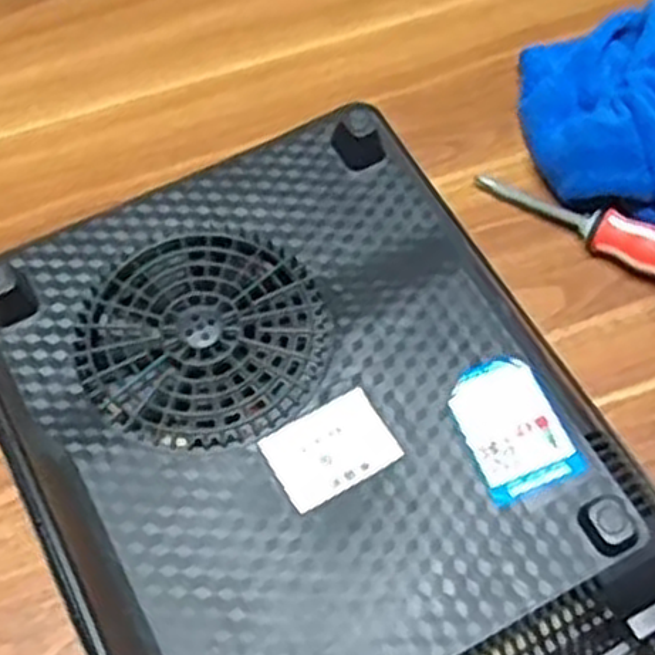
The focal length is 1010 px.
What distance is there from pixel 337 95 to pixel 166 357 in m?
0.235

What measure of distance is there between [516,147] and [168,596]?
34.3 centimetres

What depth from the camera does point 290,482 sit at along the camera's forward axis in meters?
0.460

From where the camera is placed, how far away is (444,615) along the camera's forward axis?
0.428 meters

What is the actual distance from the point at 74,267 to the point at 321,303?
0.132 meters

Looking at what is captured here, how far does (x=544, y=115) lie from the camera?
604mm

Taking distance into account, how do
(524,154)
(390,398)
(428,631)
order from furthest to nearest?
(524,154), (390,398), (428,631)

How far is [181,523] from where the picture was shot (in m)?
0.451

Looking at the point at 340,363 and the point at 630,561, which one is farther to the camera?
the point at 340,363

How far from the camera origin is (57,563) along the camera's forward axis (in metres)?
0.485

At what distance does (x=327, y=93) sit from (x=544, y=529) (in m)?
0.326

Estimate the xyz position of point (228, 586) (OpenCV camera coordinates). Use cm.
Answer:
(-4.3, 11.2, 43.8)

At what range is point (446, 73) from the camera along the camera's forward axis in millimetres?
656

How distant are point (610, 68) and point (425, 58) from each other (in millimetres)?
120

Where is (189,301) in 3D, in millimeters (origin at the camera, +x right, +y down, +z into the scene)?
(-69, -13, 507)

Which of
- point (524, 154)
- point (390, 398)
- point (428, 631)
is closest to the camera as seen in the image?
point (428, 631)

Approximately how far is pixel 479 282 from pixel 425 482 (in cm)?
11.0

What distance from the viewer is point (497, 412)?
0.469 metres

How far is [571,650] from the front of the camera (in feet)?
1.511

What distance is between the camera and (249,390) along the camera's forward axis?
19.16 inches

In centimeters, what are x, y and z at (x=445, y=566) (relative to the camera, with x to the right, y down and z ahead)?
(5.2, 10.4, 43.8)

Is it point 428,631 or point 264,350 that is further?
point 264,350

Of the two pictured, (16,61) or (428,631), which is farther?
(16,61)
